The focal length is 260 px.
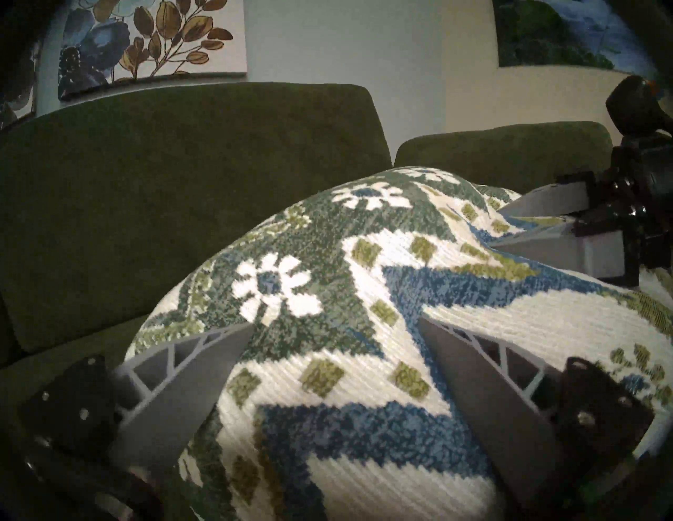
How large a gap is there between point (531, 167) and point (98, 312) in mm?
787

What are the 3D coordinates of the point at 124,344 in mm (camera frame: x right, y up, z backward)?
(-327, -127, -345)

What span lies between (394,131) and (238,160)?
3.401ft

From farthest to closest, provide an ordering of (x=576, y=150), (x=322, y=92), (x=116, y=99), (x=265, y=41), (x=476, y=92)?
1. (x=476, y=92)
2. (x=265, y=41)
3. (x=322, y=92)
4. (x=116, y=99)
5. (x=576, y=150)

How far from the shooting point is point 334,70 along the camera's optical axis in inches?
38.63

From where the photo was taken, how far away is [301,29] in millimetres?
841

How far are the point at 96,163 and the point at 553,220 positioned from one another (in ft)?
2.104

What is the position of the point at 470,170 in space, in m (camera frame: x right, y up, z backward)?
(0.260, 0.176, -0.468)

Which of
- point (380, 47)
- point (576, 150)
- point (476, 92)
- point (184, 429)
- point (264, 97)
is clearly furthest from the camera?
point (476, 92)

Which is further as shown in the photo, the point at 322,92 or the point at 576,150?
the point at 322,92

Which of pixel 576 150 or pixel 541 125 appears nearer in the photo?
pixel 576 150

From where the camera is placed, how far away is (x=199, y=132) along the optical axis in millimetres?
462

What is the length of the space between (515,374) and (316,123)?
2.134 feet

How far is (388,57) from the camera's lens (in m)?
1.103

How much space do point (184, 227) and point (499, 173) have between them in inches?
22.78

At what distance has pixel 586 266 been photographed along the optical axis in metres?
0.109

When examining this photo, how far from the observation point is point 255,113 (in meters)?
0.526

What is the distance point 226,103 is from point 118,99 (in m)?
0.222

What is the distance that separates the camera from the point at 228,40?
2.317 ft

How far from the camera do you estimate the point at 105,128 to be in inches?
14.75

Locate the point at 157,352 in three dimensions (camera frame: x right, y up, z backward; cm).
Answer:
(-5.3, -2.7, -7.0)

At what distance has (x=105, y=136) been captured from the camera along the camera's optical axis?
373mm
